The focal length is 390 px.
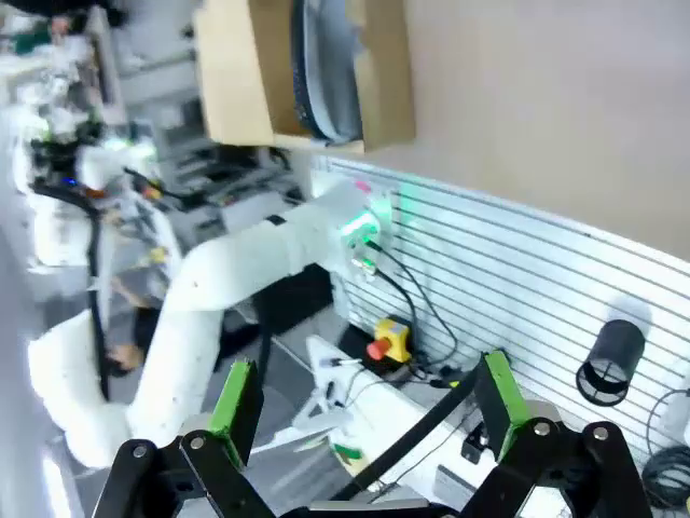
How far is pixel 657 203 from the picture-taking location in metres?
0.26

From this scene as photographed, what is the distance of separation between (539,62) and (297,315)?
6.953ft

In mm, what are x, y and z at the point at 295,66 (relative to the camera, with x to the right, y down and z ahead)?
(-51, -209, 374)

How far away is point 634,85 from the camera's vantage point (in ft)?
0.78

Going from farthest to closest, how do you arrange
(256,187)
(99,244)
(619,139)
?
(256,187) → (99,244) → (619,139)

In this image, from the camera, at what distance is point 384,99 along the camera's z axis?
1.287 ft

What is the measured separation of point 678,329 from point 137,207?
2799 millimetres

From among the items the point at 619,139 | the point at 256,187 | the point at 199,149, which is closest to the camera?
the point at 619,139

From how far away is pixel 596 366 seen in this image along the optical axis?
444mm

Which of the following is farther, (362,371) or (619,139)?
(362,371)

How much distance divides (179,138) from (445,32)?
6.356ft

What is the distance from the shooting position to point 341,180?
31.03 inches

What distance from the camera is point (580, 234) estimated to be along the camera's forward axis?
1.541 ft

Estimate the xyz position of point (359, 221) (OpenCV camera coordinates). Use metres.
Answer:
(0.028, -0.087, 0.750)

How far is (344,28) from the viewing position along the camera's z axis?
35.1 cm

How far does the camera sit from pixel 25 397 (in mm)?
2648

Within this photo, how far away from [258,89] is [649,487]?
0.90 m

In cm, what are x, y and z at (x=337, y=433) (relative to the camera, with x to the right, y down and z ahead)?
(-2.2, 53.9, 120.8)

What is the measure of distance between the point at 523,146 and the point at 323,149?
225 mm

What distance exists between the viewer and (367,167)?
73.0cm

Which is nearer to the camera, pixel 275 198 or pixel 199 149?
pixel 199 149

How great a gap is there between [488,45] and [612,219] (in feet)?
0.66
